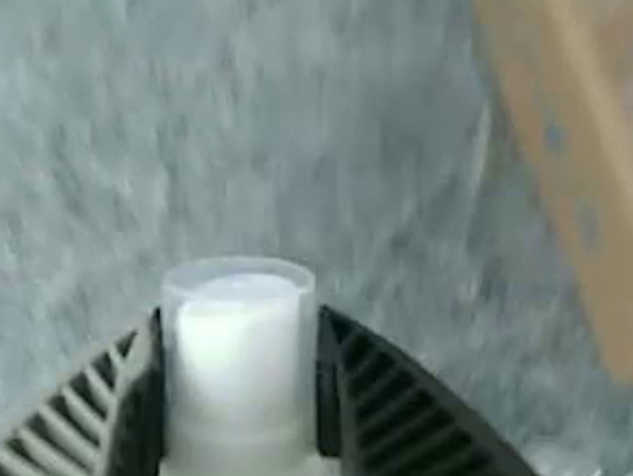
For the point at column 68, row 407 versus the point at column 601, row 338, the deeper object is the point at column 601, row 338.
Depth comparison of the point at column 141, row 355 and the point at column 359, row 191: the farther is the point at column 359, row 191.
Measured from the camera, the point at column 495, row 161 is 26.6 centimeters away.
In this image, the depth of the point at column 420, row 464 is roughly 10.6 centimeters.
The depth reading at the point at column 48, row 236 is 25.4 centimeters.
